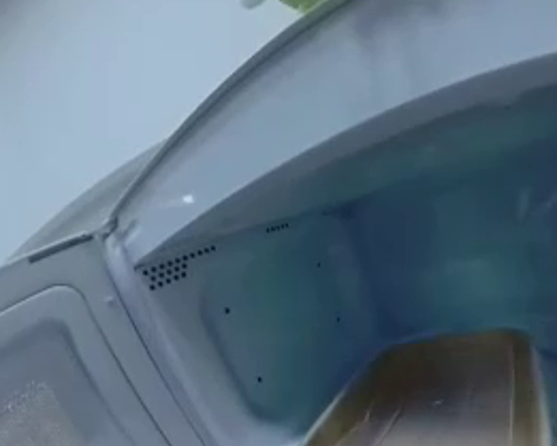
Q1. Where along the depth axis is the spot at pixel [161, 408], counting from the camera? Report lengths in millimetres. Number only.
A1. 197

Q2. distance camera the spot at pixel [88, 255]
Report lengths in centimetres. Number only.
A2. 20.6

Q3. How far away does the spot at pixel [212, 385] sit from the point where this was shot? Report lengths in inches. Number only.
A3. 8.6

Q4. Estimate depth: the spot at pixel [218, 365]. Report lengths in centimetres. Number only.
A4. 22.9

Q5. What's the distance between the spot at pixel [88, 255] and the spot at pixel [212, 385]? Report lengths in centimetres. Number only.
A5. 12.0

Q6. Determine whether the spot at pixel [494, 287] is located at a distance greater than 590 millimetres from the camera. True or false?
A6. false

